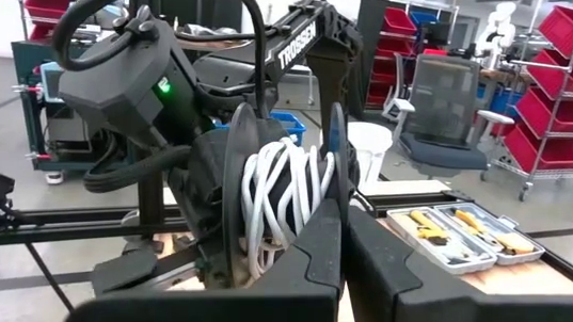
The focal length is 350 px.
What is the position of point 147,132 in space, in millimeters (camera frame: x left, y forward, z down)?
(92, 235, -19)

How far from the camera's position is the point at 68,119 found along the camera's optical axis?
2275 mm

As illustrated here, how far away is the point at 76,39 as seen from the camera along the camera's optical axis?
2074mm

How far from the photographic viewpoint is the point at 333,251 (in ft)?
0.23

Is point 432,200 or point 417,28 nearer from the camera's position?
point 432,200

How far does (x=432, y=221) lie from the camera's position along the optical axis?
0.72 metres

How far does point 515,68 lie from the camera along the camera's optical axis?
10.195 feet

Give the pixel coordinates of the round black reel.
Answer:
[275, 199]

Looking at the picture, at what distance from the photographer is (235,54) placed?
324mm

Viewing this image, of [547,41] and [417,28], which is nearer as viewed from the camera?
[547,41]

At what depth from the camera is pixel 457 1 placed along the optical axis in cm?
503.6

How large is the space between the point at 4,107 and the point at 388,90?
4.43 m

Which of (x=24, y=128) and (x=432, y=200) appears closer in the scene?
(x=432, y=200)

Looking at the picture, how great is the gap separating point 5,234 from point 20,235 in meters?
0.02

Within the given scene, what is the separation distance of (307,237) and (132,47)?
7.83 inches

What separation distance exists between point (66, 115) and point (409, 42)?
13.470 feet

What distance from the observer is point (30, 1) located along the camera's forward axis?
3450 millimetres

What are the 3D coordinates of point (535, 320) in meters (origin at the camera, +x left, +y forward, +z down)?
(-0.025, 0.033, 0.016)
